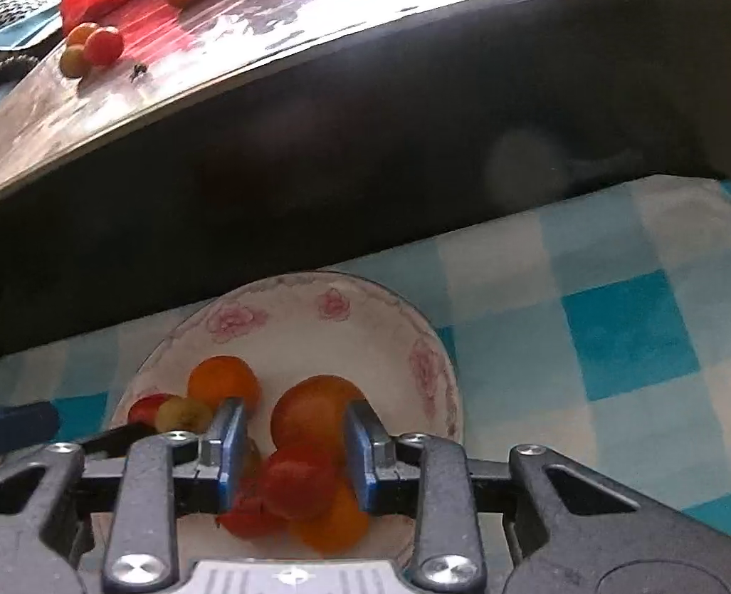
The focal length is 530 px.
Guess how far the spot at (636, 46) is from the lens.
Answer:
about 194 mm
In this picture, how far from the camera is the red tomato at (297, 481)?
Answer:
about 188 mm
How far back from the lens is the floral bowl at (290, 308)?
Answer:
about 274 mm
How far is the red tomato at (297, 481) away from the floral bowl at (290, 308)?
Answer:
about 108 mm
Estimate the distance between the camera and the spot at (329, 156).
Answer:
about 237 mm
